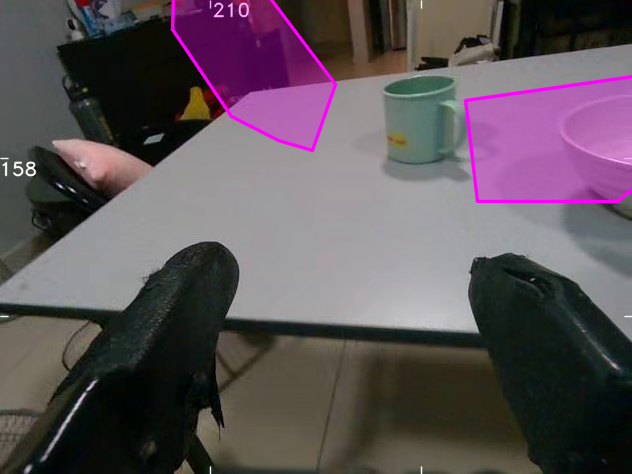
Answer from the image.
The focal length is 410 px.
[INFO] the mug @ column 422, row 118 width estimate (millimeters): 85
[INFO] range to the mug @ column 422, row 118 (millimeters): 412
